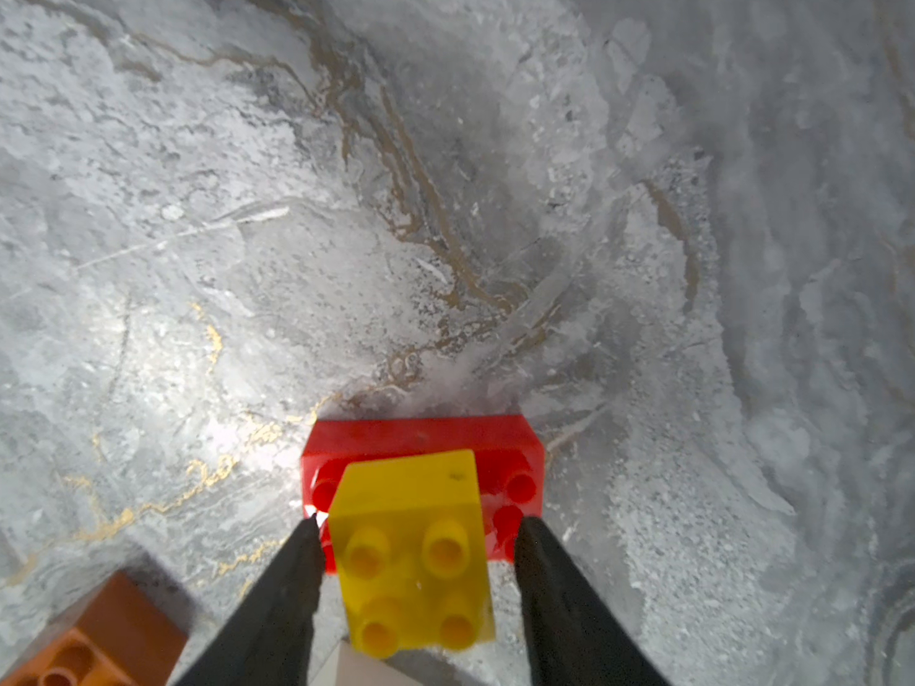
Turn this picture upside down. Is the small orange lego brick seen at 114,643 then on the left or right of the yellow brick seen at 407,519?
A. right
B. left
A
Is the small orange lego brick seen at 114,643's pixel column index in the image higher than the yellow brick seen at 407,519's?
A. yes
B. no
B
Reading the image from its top edge downward, does the small orange lego brick seen at 114,643 come after the yellow brick seen at 407,519?
A. yes
B. no
A
